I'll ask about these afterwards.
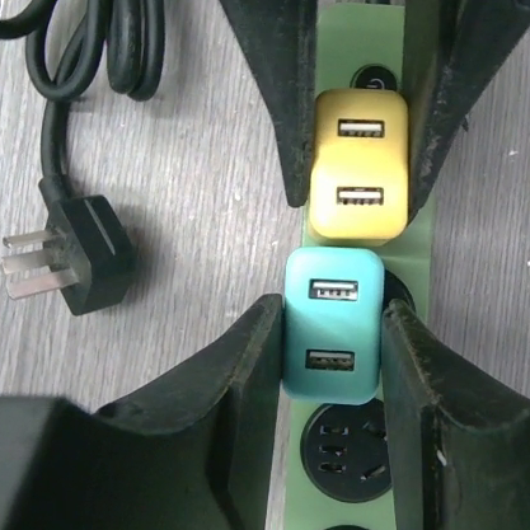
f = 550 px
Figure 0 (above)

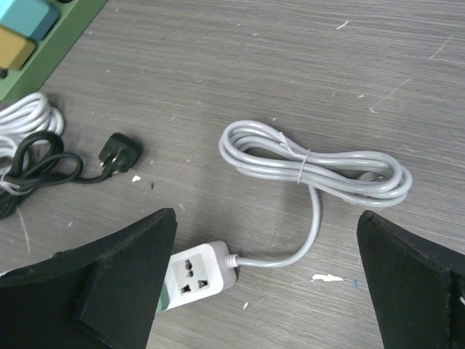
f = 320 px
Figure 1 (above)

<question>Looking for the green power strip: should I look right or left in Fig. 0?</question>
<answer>Right</answer>
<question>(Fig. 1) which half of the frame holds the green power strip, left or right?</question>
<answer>Left</answer>
